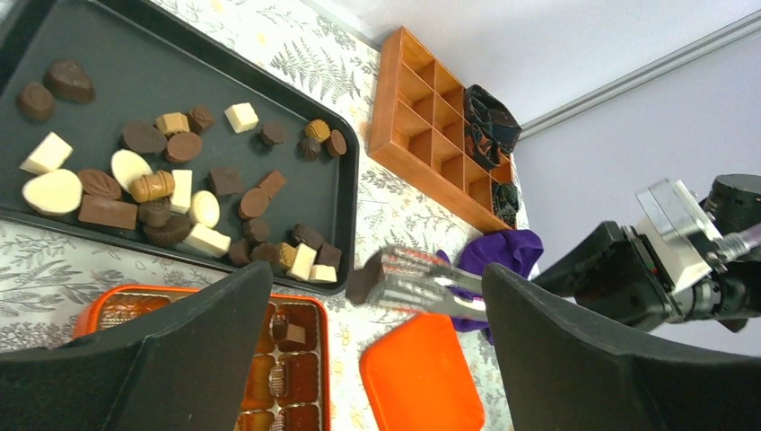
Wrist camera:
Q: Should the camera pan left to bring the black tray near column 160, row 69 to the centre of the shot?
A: yes
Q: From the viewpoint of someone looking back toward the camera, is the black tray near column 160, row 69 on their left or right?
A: right
